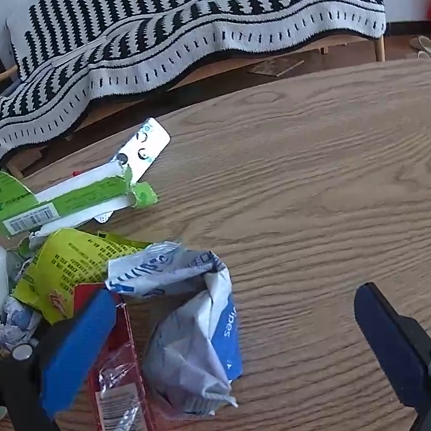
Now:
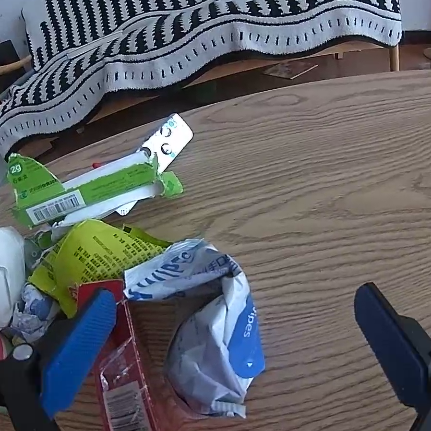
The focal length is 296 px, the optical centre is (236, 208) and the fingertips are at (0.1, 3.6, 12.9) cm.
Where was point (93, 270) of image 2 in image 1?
[71, 275]
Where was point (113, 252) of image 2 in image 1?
[88, 256]
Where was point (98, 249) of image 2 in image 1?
[74, 254]
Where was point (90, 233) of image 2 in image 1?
[66, 241]
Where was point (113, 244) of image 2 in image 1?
[88, 249]
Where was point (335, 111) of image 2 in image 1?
[314, 105]
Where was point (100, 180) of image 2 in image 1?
[73, 193]
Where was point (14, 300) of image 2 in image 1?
out of view
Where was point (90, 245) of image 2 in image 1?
[66, 251]
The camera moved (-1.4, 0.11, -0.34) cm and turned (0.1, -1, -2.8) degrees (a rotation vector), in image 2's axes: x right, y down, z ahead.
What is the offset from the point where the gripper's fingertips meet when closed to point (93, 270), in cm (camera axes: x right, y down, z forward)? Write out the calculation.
Match in image 1: (71, 275)
Lens distortion: too large to triangulate
Depth ≈ 15.1 cm
Right of the camera ≈ -8.1 cm
Down from the camera ≈ 3.5 cm
From the fingertips = (right, down, depth) - fingertips = (-8.1, 3.5, 15.1) - (0.1, 3.6, 12.9) = (-8.2, -0.1, 2.2) cm
Is that point where the fingertips would close? no
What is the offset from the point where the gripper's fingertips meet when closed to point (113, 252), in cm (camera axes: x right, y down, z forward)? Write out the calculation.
Match in image 1: (88, 256)
Lens distortion: too large to triangulate
Depth ≈ 16.0 cm
Right of the camera ≈ -7.2 cm
Down from the camera ≈ 2.5 cm
From the fingertips = (right, down, depth) - fingertips = (-7.2, 2.5, 16.0) - (0.1, 3.6, 12.9) = (-7.3, -1.1, 3.1) cm
Is that point where the fingertips would close? no
